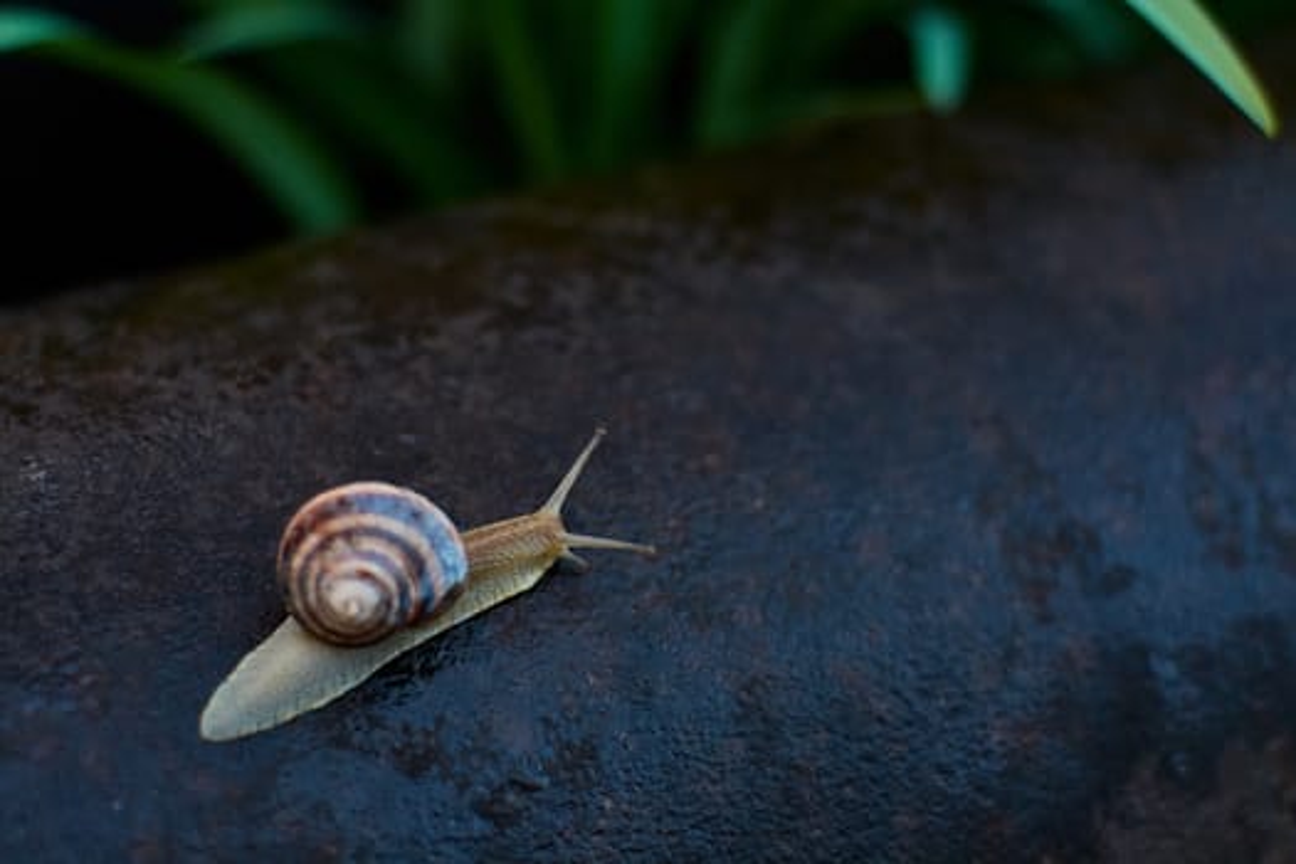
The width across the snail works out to 2.0 centimetres.
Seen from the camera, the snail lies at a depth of 27.7 centimetres.
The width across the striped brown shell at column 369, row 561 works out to 2.1 centimetres.
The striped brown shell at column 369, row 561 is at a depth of 27.8 centimetres.
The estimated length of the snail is 5.6 centimetres.
